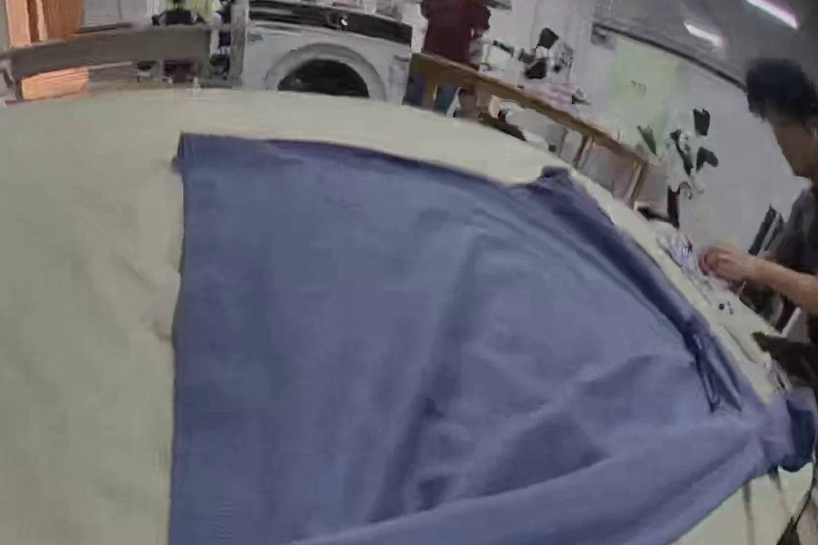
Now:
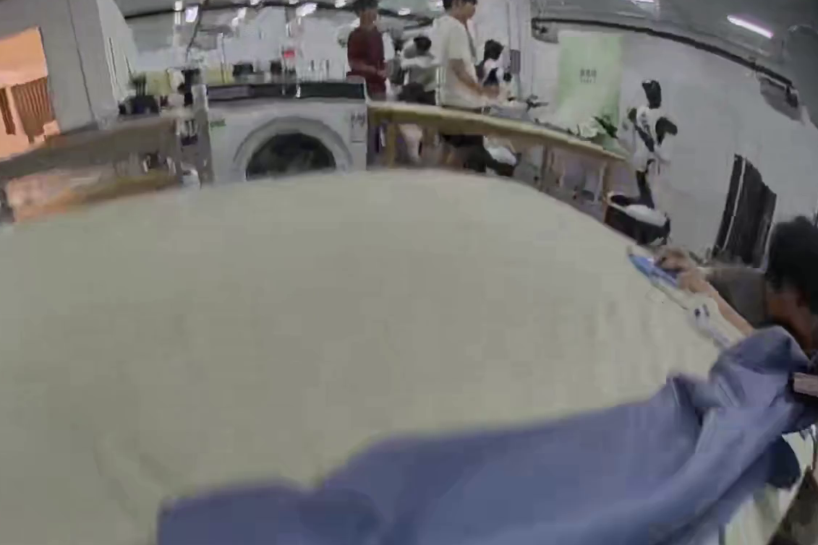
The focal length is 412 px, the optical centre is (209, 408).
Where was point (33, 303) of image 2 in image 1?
[36, 152]
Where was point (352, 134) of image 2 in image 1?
[391, 76]
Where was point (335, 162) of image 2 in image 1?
[369, 97]
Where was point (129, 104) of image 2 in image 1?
[164, 17]
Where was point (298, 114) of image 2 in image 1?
[340, 44]
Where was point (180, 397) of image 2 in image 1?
[188, 223]
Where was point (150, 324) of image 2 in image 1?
[162, 169]
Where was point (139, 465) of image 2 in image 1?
[129, 275]
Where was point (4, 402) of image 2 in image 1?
out of view
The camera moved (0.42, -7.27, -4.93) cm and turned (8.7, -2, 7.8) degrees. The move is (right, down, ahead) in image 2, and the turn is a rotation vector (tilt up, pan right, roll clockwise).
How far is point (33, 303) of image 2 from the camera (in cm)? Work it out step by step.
In image 1: (36, 152)
Lens distortion: too large to triangulate
Depth by eye ≈ 49.6 cm
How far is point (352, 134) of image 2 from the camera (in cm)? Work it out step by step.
In image 1: (391, 76)
Lens distortion: too large to triangulate
Depth by eye ≈ 123.1 cm
